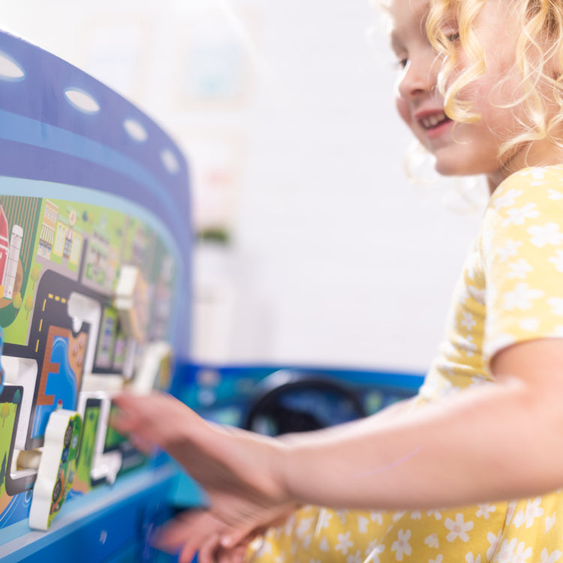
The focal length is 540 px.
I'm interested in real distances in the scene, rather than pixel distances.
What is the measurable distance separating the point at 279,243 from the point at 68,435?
1109 mm

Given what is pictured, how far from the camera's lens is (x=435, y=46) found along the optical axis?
1.36ft

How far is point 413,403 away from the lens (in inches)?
20.5

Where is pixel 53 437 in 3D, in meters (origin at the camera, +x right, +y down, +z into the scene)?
(-0.18, 0.12, 0.42)

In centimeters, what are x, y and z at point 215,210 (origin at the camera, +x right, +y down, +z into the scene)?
(-20, -21, 163)

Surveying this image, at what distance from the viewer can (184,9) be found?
1778mm

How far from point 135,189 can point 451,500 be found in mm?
457

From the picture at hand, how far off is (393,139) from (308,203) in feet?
0.93

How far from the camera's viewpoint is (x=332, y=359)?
138cm

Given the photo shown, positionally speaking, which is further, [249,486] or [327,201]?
[327,201]

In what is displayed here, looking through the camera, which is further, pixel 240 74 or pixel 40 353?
pixel 240 74

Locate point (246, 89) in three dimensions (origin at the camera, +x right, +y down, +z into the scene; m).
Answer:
(-0.11, -0.60, 1.69)

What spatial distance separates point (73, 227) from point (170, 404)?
23cm

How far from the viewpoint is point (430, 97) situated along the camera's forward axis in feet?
1.50

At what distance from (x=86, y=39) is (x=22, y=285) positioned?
1.68 metres

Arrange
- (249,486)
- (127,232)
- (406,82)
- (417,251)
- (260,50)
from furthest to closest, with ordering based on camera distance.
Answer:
(260,50), (417,251), (127,232), (406,82), (249,486)

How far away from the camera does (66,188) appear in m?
0.44

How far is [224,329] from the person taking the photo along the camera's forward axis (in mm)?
1500

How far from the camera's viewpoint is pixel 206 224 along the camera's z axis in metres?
1.60

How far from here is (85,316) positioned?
0.49m

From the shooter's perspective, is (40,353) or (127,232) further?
(127,232)

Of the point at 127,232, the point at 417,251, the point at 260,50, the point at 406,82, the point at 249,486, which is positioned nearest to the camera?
the point at 249,486

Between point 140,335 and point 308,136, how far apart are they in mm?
1059
